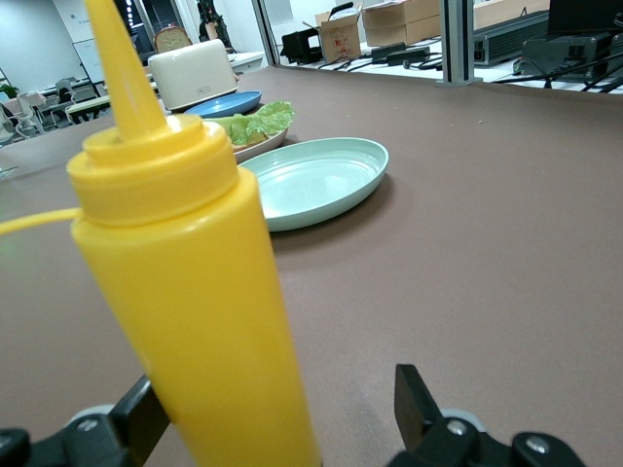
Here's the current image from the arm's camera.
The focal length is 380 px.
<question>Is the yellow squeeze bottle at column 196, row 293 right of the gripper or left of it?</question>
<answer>Left</answer>
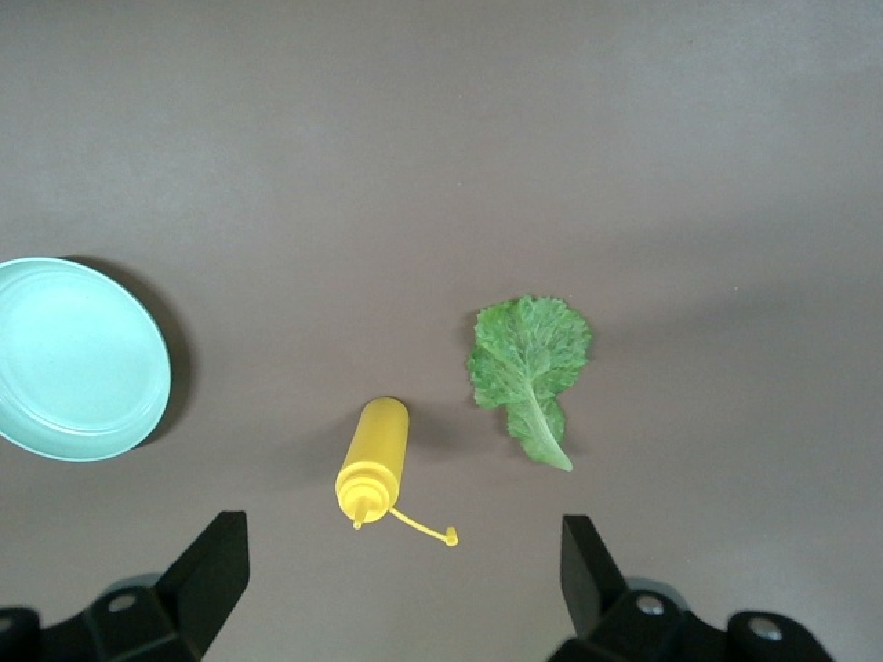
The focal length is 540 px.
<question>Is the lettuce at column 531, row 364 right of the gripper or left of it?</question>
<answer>Right</answer>
